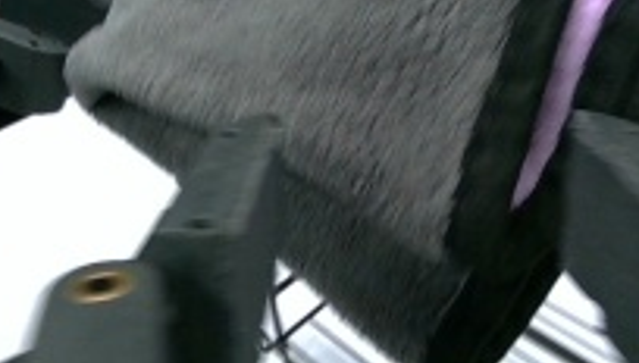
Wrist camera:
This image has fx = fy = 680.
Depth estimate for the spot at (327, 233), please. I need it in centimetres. Roughly 15.0cm from the viewpoint.
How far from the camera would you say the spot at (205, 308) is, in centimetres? It's about 7.5cm away.
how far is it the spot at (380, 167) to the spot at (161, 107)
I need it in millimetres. Just about 66mm.
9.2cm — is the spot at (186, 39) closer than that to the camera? No.
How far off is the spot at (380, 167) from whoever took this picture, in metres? About 0.141m from the camera.
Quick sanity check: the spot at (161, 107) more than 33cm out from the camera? No.
